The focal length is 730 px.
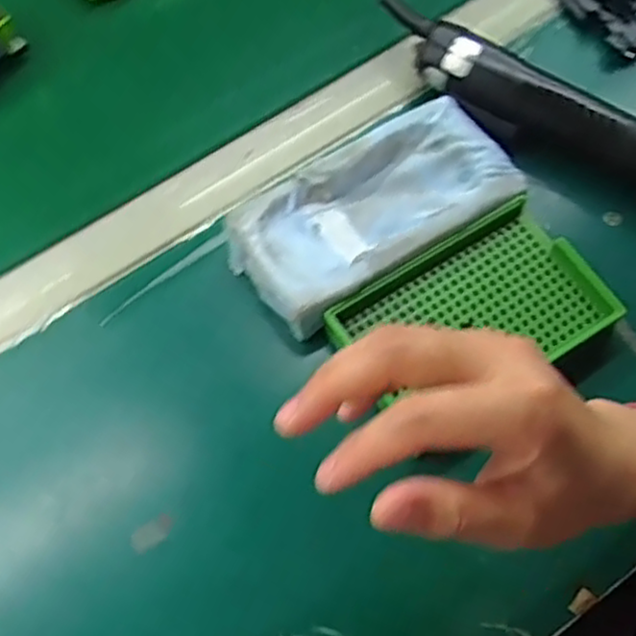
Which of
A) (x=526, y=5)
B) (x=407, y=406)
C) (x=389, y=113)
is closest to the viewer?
(x=407, y=406)

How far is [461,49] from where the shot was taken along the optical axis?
450mm

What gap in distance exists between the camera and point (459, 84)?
0.457 metres

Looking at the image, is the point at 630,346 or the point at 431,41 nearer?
the point at 630,346

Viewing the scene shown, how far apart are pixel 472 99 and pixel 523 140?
4.1 centimetres

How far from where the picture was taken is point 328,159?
435 mm

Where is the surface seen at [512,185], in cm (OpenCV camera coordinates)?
(11.2, -7.5, 42.4)

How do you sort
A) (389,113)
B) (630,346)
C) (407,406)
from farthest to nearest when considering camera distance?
(389,113) → (630,346) → (407,406)

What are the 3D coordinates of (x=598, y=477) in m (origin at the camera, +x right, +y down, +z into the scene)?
(0.099, 0.056, 0.254)

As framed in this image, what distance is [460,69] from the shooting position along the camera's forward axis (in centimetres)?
45.4

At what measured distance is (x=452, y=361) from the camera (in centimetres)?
24.0

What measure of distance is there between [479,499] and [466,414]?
0.028 metres

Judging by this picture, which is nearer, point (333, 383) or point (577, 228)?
point (333, 383)

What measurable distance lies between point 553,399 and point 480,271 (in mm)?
197

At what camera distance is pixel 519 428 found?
0.737ft

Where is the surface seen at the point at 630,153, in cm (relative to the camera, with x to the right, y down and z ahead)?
(18.5, -9.7, 43.6)

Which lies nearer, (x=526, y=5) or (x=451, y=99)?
(x=451, y=99)

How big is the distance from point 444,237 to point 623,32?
0.200 m

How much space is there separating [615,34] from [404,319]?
24.6 centimetres

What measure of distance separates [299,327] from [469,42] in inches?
7.95

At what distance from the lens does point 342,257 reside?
41.0 centimetres

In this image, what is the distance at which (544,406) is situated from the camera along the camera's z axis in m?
0.224

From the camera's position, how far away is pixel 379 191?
1.430 feet
